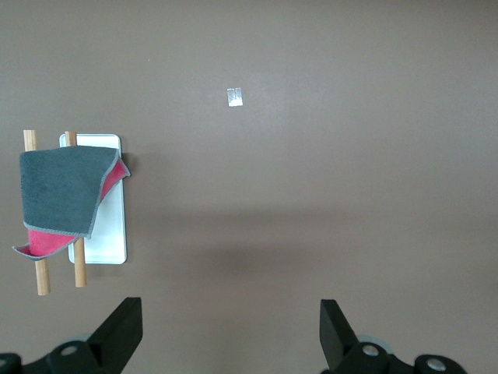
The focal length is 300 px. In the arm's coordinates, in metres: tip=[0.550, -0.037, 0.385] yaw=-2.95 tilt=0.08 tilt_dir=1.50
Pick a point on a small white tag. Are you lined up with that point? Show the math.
Small white tag: pixel (235, 97)
Where the gripper would land: (250, 188)
Offset right in the image ≈ -0.022 m
Offset up in the image ≈ 0.163 m
Image right, in the arm's axes = (cos(yaw), sin(yaw)) = (cos(-2.95), sin(-2.95)) = (-0.982, -0.190)
Image up, in the arm's axes = (-sin(yaw), cos(yaw)) = (0.190, -0.982)
Move = offset right * image right + offset up * image up = -0.022 * (-0.982, -0.190) + 0.163 * (0.190, -0.982) = (0.053, -0.156) m
Target = tip + move = (0.550, -0.037) + (0.053, -0.156) = (0.603, -0.193) m
Distance to move = sqrt(0.053^2 + (-0.156)^2) = 0.165 m
Lined up (within 0.02 m)? 0.165 >= 0.02, so no
